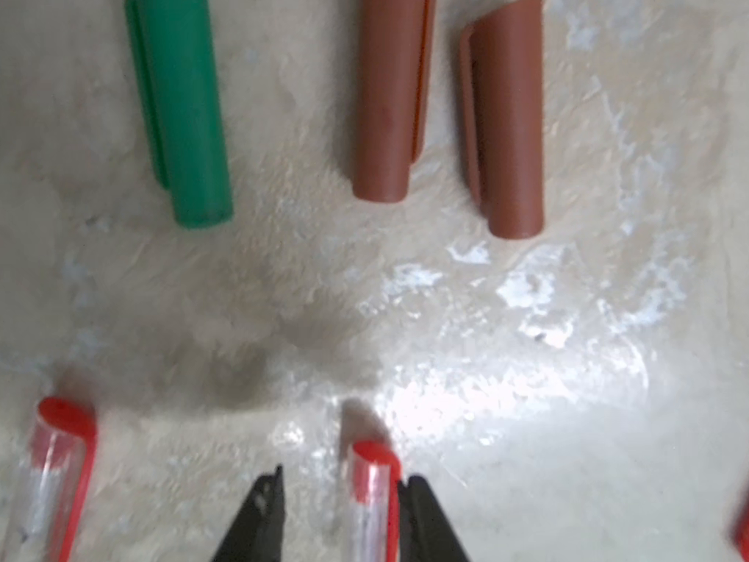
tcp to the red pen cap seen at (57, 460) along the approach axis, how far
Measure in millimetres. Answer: 8 mm forward.
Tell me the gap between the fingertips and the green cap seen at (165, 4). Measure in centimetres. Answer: Around 9.0 cm to the green cap seen at (165, 4).
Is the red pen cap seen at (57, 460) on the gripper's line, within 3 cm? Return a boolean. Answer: false
